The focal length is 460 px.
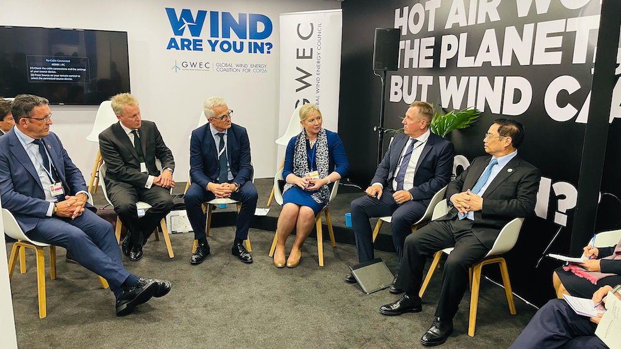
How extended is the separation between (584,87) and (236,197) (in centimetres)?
268

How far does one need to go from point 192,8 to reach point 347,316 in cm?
453

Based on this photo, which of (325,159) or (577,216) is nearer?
(577,216)

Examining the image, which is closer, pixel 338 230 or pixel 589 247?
pixel 589 247

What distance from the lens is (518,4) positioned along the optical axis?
3.26 meters

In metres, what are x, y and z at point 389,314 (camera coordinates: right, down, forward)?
(0.52, 0.92, 3.03)

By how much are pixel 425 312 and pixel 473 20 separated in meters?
2.33

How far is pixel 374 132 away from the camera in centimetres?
551

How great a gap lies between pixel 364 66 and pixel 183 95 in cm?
238

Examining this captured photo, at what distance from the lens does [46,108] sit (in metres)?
3.03

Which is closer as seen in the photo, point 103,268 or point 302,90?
point 103,268

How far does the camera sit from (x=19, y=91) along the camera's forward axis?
524 cm

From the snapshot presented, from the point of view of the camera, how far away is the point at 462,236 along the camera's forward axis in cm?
298

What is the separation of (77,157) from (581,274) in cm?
551

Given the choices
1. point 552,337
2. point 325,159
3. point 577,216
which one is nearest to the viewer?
point 552,337

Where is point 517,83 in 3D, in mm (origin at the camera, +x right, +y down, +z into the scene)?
(1488, -652, 3301)

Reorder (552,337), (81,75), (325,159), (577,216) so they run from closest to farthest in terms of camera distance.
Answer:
(552,337)
(577,216)
(325,159)
(81,75)

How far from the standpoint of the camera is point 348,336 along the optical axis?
109 inches

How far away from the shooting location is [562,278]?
242cm

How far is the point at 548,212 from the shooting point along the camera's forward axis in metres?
3.06

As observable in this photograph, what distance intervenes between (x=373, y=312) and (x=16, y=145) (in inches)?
102

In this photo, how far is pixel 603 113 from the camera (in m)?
2.53

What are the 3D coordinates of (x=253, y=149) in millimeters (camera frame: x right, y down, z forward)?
(-809, -359, 6469)
